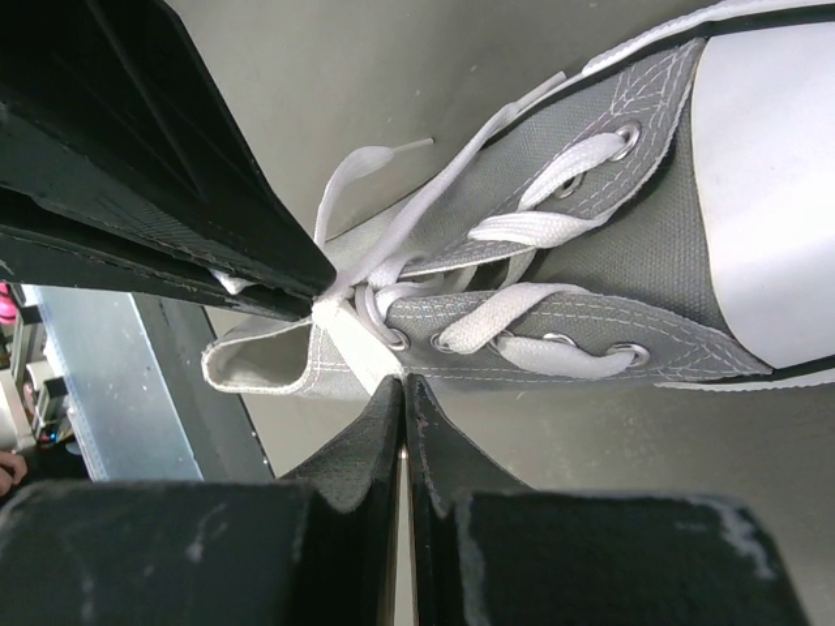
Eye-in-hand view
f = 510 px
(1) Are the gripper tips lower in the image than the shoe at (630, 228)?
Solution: yes
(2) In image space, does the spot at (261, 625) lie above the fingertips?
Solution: no
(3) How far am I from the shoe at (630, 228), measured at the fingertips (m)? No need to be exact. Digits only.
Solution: 0.07
